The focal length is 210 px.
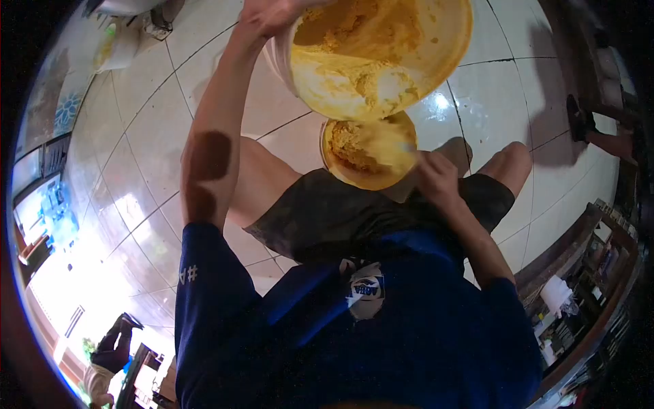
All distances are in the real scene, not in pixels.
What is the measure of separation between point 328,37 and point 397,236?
0.456m

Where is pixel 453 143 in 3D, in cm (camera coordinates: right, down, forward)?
(40.6, -19.7, 60.3)

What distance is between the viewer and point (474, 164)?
626 millimetres

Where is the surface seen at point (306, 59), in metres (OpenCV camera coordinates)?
(-0.059, -0.312, 0.381)

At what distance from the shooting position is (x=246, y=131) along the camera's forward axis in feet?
1.860

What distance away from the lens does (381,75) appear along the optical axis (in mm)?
386

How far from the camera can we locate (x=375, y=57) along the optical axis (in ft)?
1.286

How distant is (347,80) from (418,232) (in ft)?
1.132

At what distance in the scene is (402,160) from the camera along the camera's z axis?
0.296 metres

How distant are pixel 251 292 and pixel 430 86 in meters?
0.457

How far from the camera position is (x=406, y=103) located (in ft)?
1.198

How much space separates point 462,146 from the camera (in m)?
0.603

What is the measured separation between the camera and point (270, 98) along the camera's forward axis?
57.5 cm

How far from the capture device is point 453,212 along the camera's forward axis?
34.0 centimetres

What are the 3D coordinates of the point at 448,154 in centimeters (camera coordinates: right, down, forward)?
(38.9, -15.8, 61.9)
